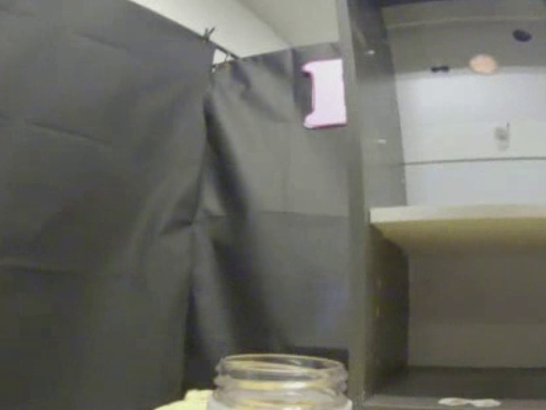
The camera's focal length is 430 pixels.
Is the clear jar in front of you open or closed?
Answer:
Open, with no lid on
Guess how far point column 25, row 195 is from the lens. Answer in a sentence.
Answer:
The camera sees point column 25, row 195 at a depth of 90.9 cm.
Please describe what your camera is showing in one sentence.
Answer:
The mouth of a clear jar is at the bottom of the view, with dark curtain-like sheeting behind it, a pink object high up on the sheeting, and a dark-sided shelving unit with a pale shelf on the right.
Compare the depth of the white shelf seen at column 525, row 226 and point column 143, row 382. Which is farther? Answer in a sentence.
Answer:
Comparing point column 143, row 382 and the white shelf seen at column 525, row 226, the more distant object is point column 143, row 382.
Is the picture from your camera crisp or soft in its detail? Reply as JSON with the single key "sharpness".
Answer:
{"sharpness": "soft"}
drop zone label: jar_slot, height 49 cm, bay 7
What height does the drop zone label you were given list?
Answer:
The label lists a height of 49 cm.
